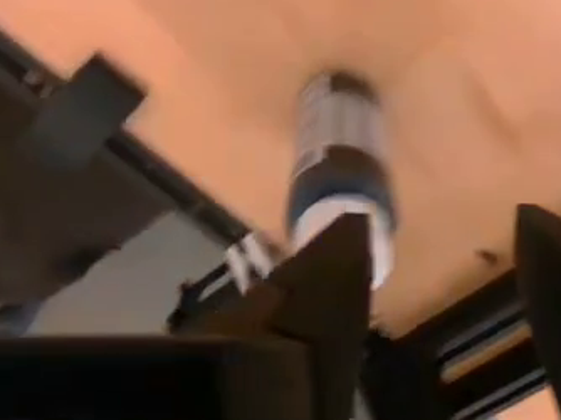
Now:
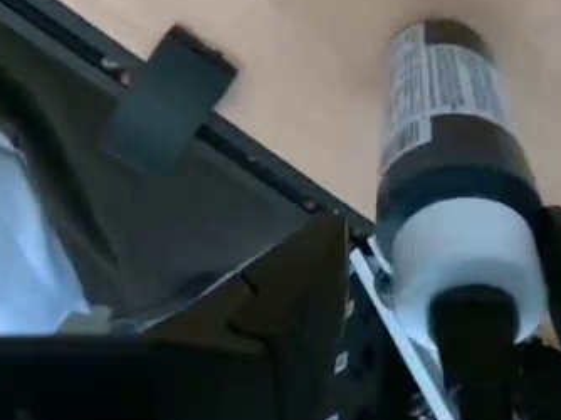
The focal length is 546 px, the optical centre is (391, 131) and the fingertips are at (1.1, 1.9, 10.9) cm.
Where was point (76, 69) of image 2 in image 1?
out of view
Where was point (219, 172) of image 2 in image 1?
[117, 174]
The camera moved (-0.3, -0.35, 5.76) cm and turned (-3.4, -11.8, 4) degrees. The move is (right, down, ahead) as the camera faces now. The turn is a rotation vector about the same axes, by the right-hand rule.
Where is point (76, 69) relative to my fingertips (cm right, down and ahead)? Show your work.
In image 1: out of view, so can't triangulate
Depth ≈ 18.8 cm
Right of the camera = (x − centre x) × depth / focal length = (76 − 391) × 18.8 / 546 = -10.8 cm
Down from the camera = (y − centre y) × depth / focal length = (69 − 131) × 18.8 / 546 = -2.1 cm
Offset = (right, down, depth) − fingertips = (-10.8, -2.1, 18.8) − (1.1, 1.9, 10.9) = (-11.9, -4.0, 7.9) cm
Would the fingertips close on that exact spot? no
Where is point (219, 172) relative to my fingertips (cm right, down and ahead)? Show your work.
In image 1: (117, 174)
Lens distortion: small
With the camera's turn undone = (117, 174) rotated by (3.4, 11.8, -4) degrees = (249, 153)
Shift in x = 249 − 219 = 30 px
Pixels from centre = 249 − 391 = -142 px
Depth = (focal length × move right − pixels from centre × move ahead) / shift = (546 × (-0.3) − (-142) × 5.76) / 30 = (-163.8 − (-817.92)) / 30 = 654.12 / 30 = 21.8 cm
Right of the camera = (x − centre x) × depth / focal length = (219 − 391) × 21.8 / 546 = -6.9 cm
Down from the camera = (y − centre y) × depth / focal length = (172 − 131) × 21.8 / 546 = 1.6 cm
Offset = (right, down, depth) − fingertips = (-6.9, 1.6, 21.8) − (1.1, 1.9, 10.9) = (-8.0, -0.3, 10.9) cm
Would the fingertips close on that exact spot? no
